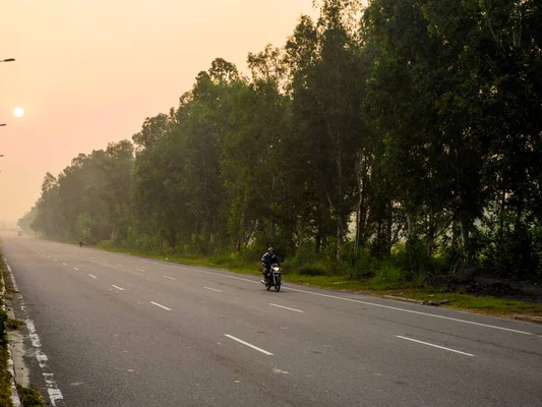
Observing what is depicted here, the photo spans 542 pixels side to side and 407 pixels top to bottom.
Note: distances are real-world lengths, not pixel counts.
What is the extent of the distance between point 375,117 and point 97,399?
81.0 ft

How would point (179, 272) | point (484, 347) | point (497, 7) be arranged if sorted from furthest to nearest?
1. point (179, 272)
2. point (497, 7)
3. point (484, 347)

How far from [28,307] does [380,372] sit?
11991 mm

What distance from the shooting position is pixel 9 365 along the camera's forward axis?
8732mm

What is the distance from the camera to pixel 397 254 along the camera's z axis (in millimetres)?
30204

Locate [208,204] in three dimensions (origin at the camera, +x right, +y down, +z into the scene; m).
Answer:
(-6.28, 0.05, 57.34)

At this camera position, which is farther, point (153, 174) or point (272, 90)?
point (153, 174)

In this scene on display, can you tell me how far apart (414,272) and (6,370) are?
70.4ft

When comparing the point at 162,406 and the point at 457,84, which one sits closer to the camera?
the point at 162,406

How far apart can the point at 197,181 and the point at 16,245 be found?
36463 millimetres

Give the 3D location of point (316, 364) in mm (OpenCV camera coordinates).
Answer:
(763, 2690, 9504)

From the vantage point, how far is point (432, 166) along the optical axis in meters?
27.8

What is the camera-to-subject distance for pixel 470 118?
930 inches

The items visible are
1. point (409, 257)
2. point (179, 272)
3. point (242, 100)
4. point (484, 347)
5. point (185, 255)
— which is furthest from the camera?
point (185, 255)

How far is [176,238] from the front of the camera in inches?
2754

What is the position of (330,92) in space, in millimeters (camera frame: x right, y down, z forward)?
(3788, -7038, 36000)

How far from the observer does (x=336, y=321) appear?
1507cm

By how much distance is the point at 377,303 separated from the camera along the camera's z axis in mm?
20105

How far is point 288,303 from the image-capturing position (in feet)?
62.5

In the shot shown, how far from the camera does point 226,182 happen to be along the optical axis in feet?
158

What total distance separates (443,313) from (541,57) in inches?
435

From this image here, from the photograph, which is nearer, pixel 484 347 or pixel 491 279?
pixel 484 347

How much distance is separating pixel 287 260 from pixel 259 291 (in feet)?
47.3
